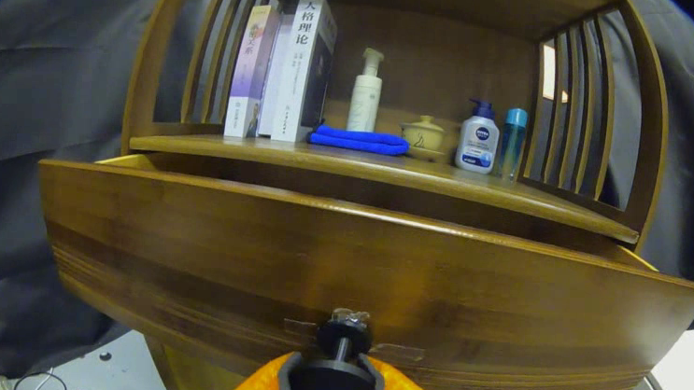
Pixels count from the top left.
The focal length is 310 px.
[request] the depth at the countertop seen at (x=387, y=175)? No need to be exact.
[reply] about 23 centimetres
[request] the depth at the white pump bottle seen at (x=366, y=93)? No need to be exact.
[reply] about 46 centimetres
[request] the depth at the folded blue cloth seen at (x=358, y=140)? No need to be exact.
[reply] about 41 centimetres
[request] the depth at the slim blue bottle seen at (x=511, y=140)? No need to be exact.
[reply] about 46 centimetres
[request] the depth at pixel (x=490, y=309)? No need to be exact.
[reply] about 13 centimetres
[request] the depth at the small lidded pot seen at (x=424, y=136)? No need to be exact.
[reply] about 47 centimetres
